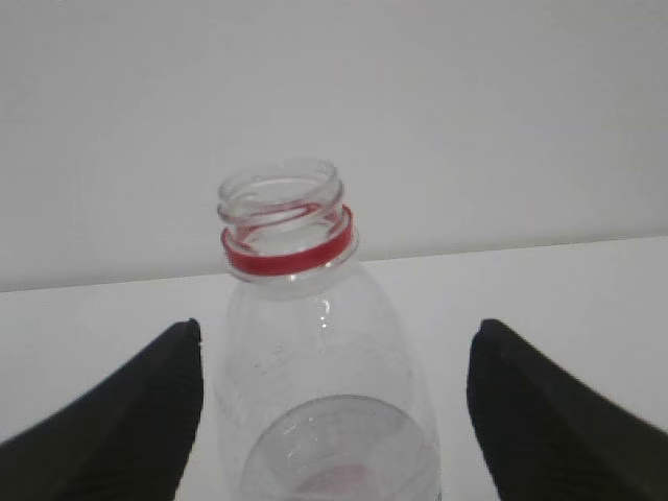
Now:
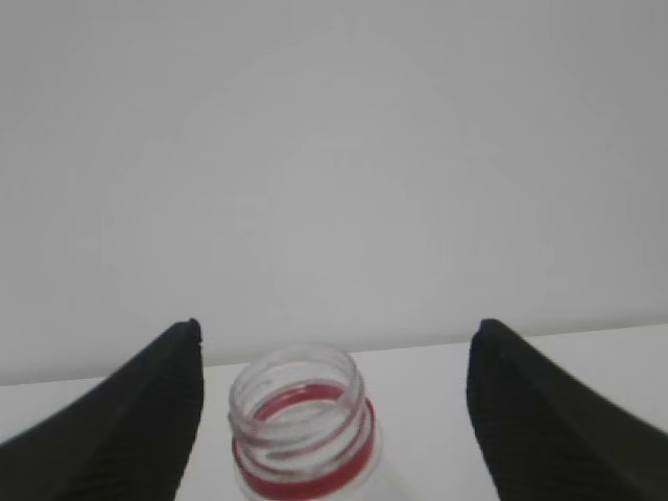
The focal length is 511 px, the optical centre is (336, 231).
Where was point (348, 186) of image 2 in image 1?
[337, 93]
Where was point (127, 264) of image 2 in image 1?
[115, 170]
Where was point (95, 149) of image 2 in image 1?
[79, 47]
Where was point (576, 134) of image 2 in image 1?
[567, 43]
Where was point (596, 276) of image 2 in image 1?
[576, 191]
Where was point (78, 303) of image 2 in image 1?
[67, 208]
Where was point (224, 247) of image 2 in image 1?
[213, 155]
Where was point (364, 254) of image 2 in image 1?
[352, 165]
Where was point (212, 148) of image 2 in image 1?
[199, 49]
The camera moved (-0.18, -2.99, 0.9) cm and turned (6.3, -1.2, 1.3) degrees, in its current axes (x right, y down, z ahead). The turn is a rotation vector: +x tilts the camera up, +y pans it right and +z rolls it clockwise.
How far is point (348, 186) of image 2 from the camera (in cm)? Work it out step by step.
In image 1: (337, 93)
Lens distortion: small
With the camera's turn undone = (337, 93) rotated by (-6.3, 1.2, -1.3) degrees = (345, 152)
Shift in y = 152 − 186 = -34 px
Pixels from centre = 152 − 231 = -79 px
Depth = (focal length × move down − pixels from centre × move ahead) / shift = (511 × (-2.99) − (-79) × 0.9) / (-34) = (-1527.89 − (-71.1)) / (-34) = -1456.79 / (-34) = 42.8 cm
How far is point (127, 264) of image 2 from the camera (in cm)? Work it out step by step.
In image 1: (115, 170)
Lens distortion: small
With the camera's turn undone = (115, 170) rotated by (-6.3, 1.2, -1.3) degrees = (128, 232)
Shift in y = 232 − 264 = -32 px
Pixels from centre = 232 − 231 = 1 px
Depth = (focal length × move down − pixels from centre × move ahead) / shift = (511 × (-2.99) − 1 × 0.9) / (-32) = (-1527.89 − 0.9) / (-32) = -1528.79 / (-32) = 47.8 cm
